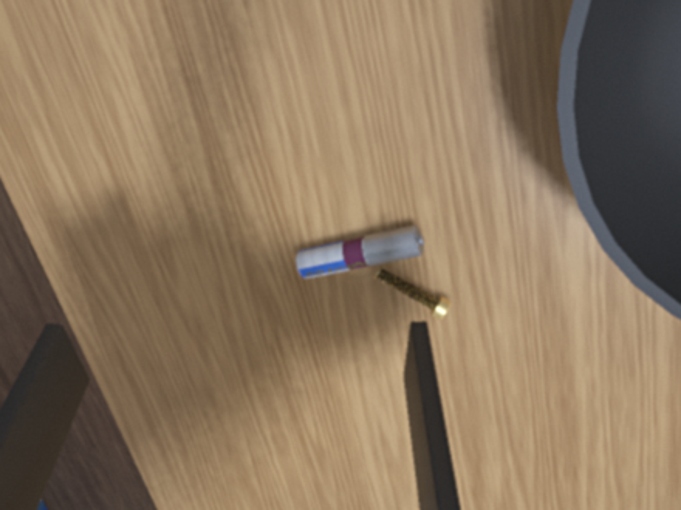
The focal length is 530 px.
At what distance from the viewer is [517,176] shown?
165 millimetres

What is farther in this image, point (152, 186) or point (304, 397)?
point (304, 397)

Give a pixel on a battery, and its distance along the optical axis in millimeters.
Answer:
(361, 252), 179 millimeters

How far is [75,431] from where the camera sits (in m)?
1.290

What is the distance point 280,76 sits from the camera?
0.564 ft

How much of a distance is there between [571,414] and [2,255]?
1204 millimetres

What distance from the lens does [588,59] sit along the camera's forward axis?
0.121 meters

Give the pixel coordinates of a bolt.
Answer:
(415, 294)

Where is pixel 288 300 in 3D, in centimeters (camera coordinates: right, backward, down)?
(-2.0, -20.8, 1.8)

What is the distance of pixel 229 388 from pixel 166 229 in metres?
0.077

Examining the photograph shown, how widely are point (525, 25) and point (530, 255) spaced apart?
70mm

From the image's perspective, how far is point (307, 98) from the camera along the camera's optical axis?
0.566 ft

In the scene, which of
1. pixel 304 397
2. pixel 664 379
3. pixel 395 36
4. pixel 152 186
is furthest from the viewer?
pixel 304 397

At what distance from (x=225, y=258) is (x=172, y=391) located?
8.1 cm

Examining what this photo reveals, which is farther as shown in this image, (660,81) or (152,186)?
(152,186)

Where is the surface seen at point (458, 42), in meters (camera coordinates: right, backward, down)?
(0.034, -0.154, -0.061)

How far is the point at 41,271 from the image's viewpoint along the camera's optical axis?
1.093m

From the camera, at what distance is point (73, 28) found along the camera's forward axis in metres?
0.185

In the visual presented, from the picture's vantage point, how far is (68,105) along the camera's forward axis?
0.651 feet
